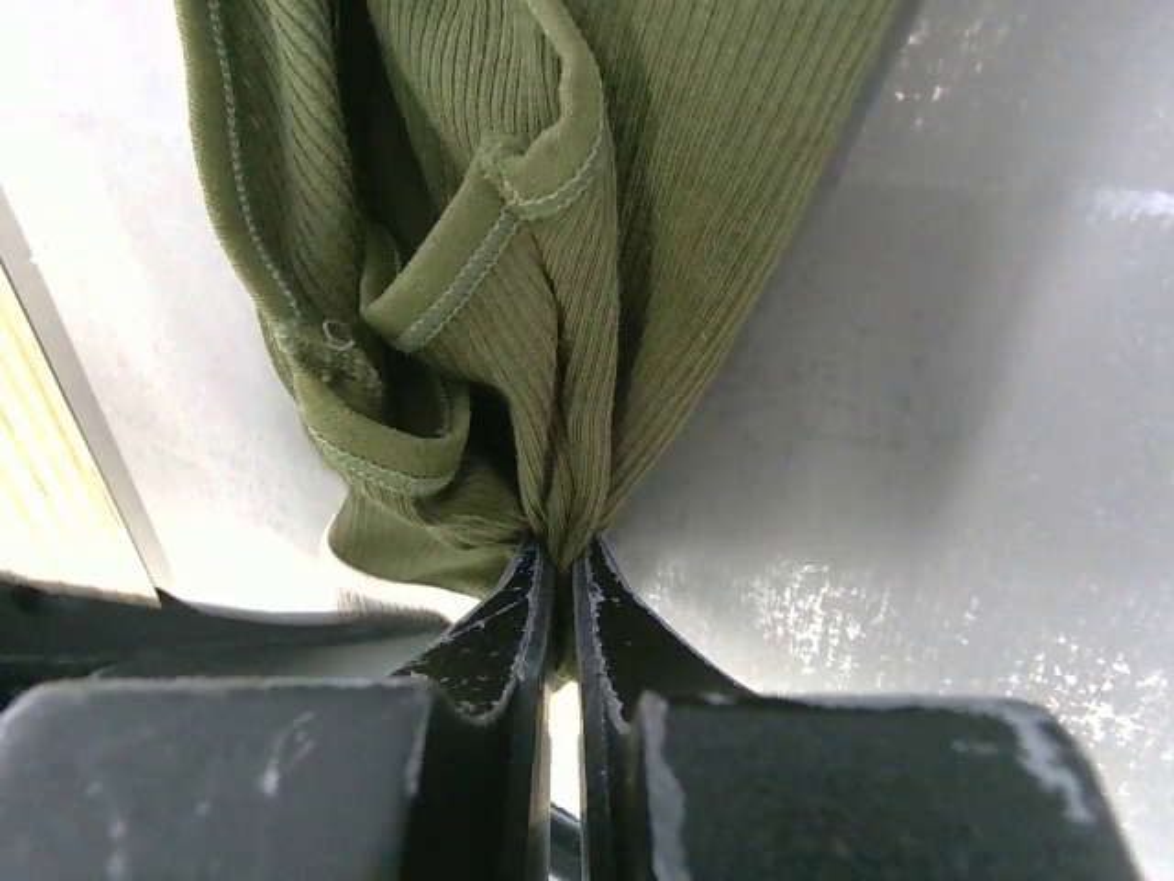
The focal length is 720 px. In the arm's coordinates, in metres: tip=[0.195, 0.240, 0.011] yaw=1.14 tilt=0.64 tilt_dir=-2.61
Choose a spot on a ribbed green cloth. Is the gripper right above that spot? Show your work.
Ribbed green cloth: pixel (507, 219)
Going straight down, the gripper lands at: (578, 534)
Offset right in the picture ≈ 0.003 m
Offset up in the picture ≈ 0.070 m
Picture right, in the arm's axes = (cos(yaw), sin(yaw)) = (cos(1.14), sin(1.14)) = (0.418, 0.909)
Picture up, in the arm's axes = (-sin(yaw), cos(yaw)) = (-0.909, 0.418)
Move = offset right × picture right + offset up × picture up = 0.003 × (0.418, 0.909) + 0.070 × (-0.909, 0.418) = (-0.062, 0.032) m
Goal = tip + move = (0.195, 0.240) + (-0.062, 0.032) = (0.133, 0.272) m
Length of the move = √((-0.062)² + 0.032²) = 0.070 m
Lined up (within 0.02 m)? 0.070 ≥ 0.02, so no
